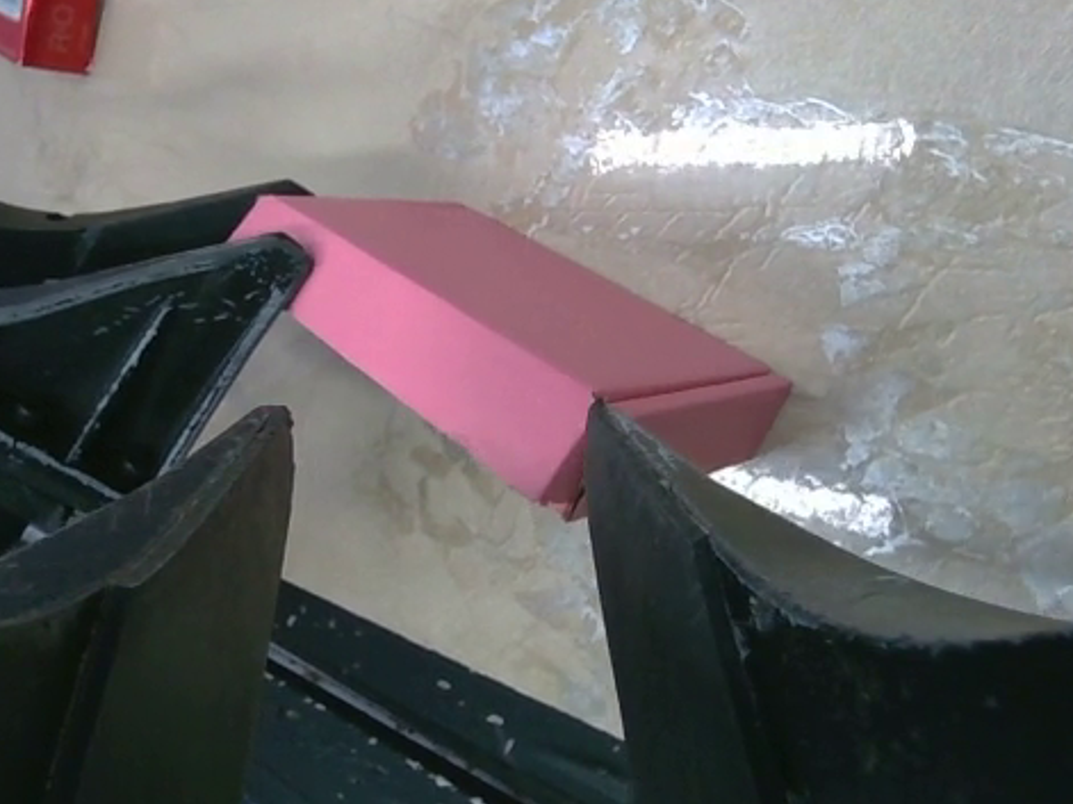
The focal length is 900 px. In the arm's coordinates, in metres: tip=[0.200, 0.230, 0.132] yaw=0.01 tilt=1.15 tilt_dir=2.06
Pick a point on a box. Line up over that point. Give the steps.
Box: at (30, 17)
Where the gripper would land: (704, 411)
Gap right in the picture ≈ -0.372 m
Gap up in the picture ≈ 0.197 m
Picture right, in the arm's axes = (cos(yaw), sin(yaw)) = (cos(0.01), sin(0.01)) = (1.000, 0.010)
Picture up, in the arm's axes = (-sin(yaw), cos(yaw)) = (-0.010, 1.000)
Move = gap right * picture right + gap up * picture up = -0.372 * (1.000, 0.010) + 0.197 * (-0.010, 1.000) = (-0.374, 0.193) m
Target = tip + move = (0.200, 0.230) + (-0.374, 0.193) = (-0.174, 0.423) m
Length of the move = sqrt((-0.374)^2 + 0.193^2) = 0.421 m
Lined up already (within 0.02 m)? 0.421 >= 0.02, so no
